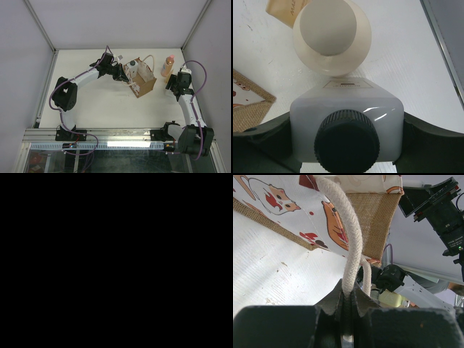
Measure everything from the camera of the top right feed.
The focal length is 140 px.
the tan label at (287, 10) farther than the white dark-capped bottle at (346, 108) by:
3.5 cm.
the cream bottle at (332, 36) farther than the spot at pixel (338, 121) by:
2.2 cm.
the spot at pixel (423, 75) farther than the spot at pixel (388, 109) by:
16.4 cm.
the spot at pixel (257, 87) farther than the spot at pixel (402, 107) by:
15.2 cm.
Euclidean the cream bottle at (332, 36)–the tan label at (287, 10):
6.1 cm.
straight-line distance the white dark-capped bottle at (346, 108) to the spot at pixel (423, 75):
21.7 cm.
